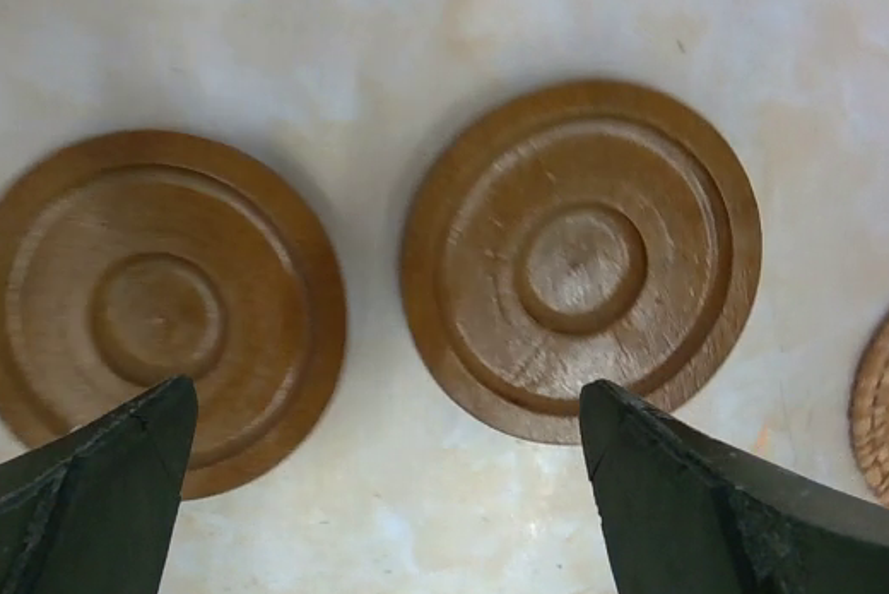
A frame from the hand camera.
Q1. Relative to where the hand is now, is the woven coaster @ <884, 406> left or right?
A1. right

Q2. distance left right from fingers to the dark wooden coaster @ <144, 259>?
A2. I'd say 6.9 cm left.

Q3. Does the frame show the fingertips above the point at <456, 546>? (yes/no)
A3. Yes.

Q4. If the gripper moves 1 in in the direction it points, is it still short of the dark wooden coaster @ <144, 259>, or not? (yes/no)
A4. Yes.

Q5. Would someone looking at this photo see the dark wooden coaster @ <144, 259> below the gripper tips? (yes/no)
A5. No.

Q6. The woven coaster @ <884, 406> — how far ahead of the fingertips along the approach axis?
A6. Still 3.9 cm.

